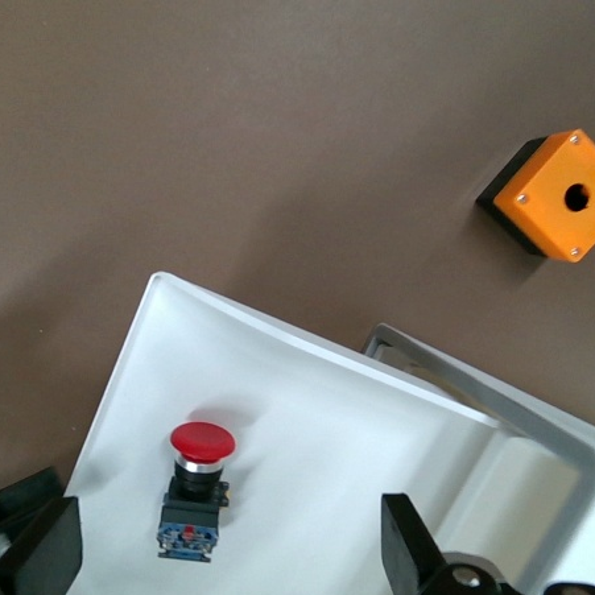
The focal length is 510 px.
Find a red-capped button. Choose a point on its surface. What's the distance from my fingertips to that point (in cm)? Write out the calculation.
Where the fingertips would meet: at (230, 504), depth ≈ 16.4 cm
Red-capped button: at (203, 442), depth ≈ 29.1 cm
Forward = object depth - fingertip depth = 29.1 - 16.4 = 12.7 cm
Right of the fingertips ≈ -2.4 cm
Down from the fingertips ≈ 1.1 cm
Total distance = sqrt(forward^2 + right^2 + down^2) = sqrt(12.7^2 + (-2.4)^2 + 1.1^2) = 13.0 cm
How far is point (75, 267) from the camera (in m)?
0.435
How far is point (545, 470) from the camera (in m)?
0.222
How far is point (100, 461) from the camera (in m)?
0.305
